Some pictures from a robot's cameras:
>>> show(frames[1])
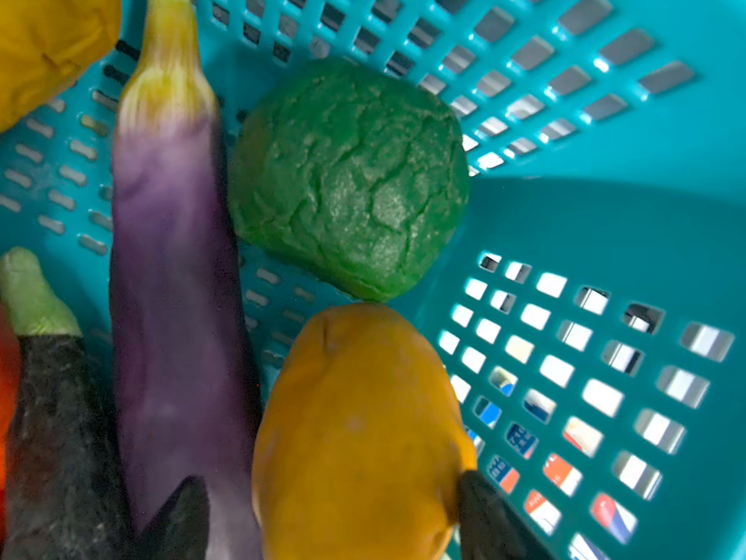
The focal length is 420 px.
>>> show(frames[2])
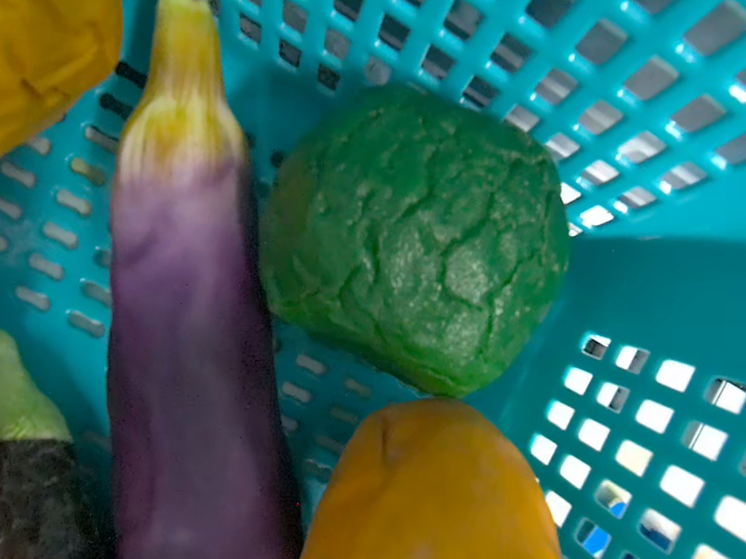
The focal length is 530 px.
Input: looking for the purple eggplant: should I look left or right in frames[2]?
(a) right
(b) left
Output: b
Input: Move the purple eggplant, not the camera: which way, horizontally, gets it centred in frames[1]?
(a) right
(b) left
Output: a
